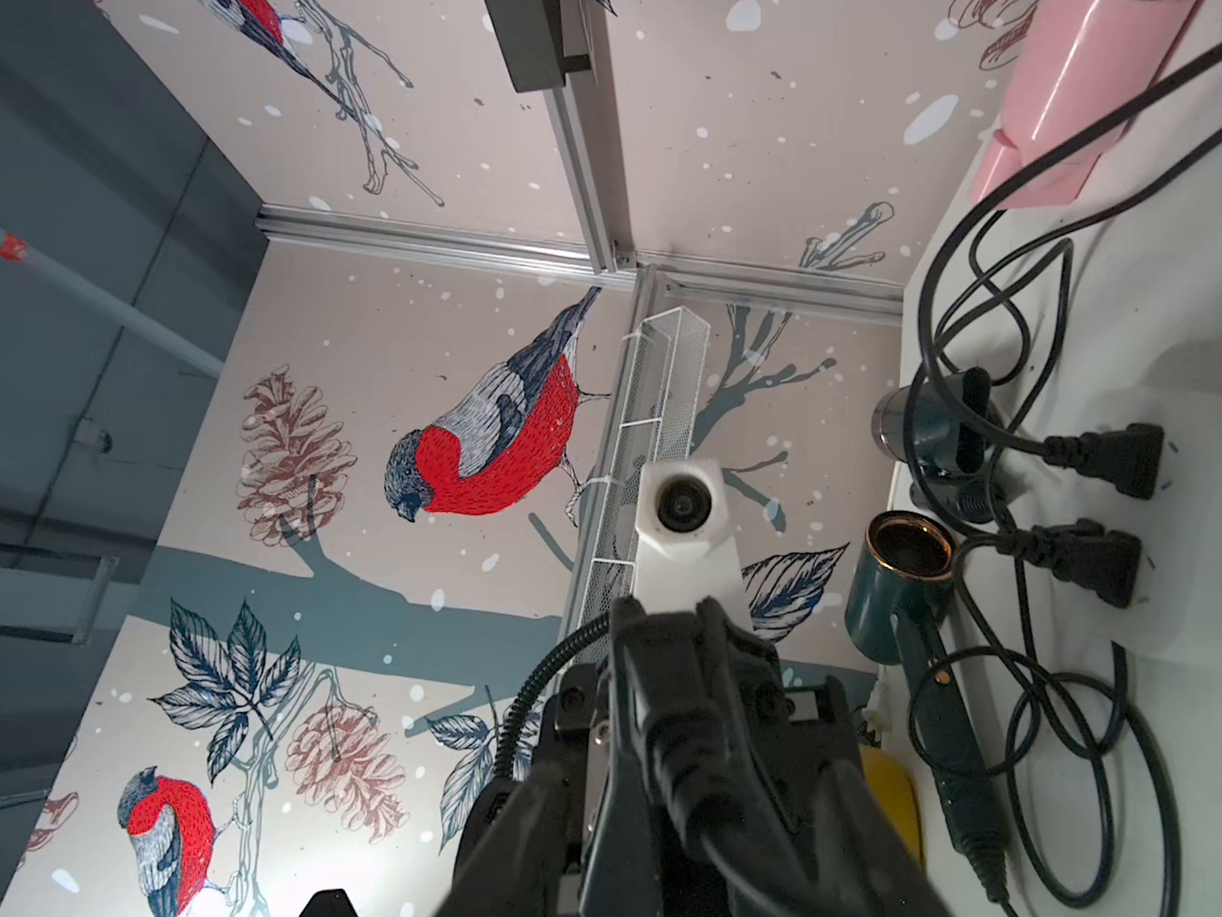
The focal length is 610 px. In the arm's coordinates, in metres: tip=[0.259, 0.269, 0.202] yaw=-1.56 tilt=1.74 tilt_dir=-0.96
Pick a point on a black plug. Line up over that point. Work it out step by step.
Black plug: pixel (1115, 456)
Going straight down, the gripper lands at: (692, 793)
Error right in the picture ≈ 0.145 m
Error up in the picture ≈ 0.103 m
Picture right, in the arm's axes = (cos(yaw), sin(yaw)) = (cos(-1.56), sin(-1.56)) = (0.011, -1.000)
Picture up, in the arm's axes = (-sin(yaw), cos(yaw)) = (1.000, 0.011)
Move = error right × picture right + error up × picture up = 0.145 × (0.011, -1.000) + 0.103 × (1.000, 0.011) = (0.105, -0.144) m
New position = tip + move = (0.259, 0.269) + (0.105, -0.144) = (0.364, 0.125) m
Distance to move = √(0.105² + (-0.144)²) = 0.178 m
Lined up before the move (within 0.02 m)? 0.178 ≥ 0.02, so no
